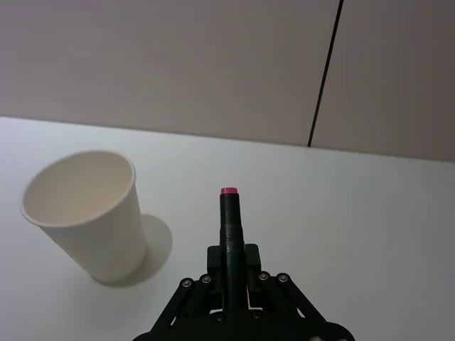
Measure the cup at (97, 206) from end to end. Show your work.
True span ≈ 13.9 cm
Edge pixels: (49, 165), (146, 249)
Span in the image = sqrt((146 - 49)^2 + (249 - 165)^2) = 128 px
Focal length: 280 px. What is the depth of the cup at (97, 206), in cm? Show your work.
Depth = focal length * true span / span in the image = 280 * 13.9 / 128 = 30.4 cm
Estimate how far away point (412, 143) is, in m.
0.48
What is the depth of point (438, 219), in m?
0.38
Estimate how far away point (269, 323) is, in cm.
10.9
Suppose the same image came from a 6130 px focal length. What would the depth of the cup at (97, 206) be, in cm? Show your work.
Depth = focal length * true span / span in the image = 6130 * 13.9 / 128 = 665.7 cm
